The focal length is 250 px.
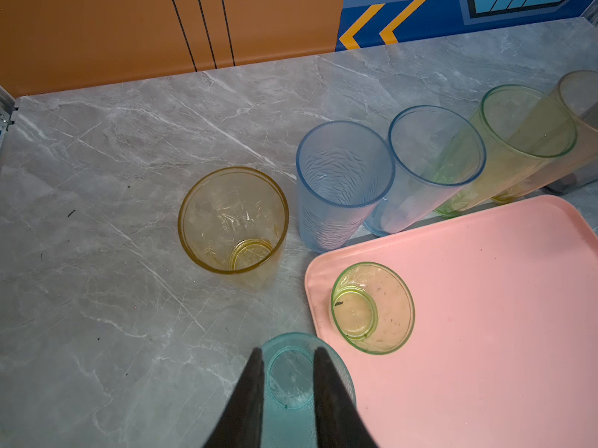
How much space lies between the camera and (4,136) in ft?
1.219

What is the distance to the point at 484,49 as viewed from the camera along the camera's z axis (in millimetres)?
494

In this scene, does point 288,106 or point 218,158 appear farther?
point 288,106

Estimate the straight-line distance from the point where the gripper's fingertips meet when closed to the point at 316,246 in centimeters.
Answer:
21.3

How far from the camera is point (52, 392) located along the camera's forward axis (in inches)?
10.02

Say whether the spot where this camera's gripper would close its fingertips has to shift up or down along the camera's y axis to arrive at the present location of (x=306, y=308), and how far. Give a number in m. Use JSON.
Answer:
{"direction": "down", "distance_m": 0.045}

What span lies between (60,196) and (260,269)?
34.5cm

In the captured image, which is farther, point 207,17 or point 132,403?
point 207,17

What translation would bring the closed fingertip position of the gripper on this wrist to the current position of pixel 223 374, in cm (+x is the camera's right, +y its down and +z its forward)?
(-7.8, 10.2, 17.3)

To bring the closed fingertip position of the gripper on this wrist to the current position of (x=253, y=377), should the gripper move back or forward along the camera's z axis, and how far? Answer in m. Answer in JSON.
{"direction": "back", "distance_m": 0.018}

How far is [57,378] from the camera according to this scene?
259mm

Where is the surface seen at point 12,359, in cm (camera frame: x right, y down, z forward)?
(-31.1, 13.8, 26.3)

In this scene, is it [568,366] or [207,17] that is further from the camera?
[207,17]

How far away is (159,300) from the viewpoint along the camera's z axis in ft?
0.963

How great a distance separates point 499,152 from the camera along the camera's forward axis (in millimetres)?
231

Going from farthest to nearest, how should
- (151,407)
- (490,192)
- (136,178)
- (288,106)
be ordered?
1. (288,106)
2. (136,178)
3. (490,192)
4. (151,407)

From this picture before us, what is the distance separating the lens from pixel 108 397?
256 millimetres

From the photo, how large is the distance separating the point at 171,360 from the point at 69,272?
0.553ft

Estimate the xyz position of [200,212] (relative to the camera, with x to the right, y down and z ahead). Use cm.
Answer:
(-8.3, -1.0, 20.8)

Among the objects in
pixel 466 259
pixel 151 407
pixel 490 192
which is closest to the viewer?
pixel 151 407

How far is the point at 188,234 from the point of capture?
191 millimetres

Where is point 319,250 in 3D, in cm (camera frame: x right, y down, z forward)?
(2.4, 3.0, 31.4)

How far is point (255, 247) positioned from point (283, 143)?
162 millimetres

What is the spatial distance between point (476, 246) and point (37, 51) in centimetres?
70.5

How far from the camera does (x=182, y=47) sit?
42.9 cm

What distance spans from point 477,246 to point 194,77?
50.7 cm

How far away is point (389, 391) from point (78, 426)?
1.037 ft
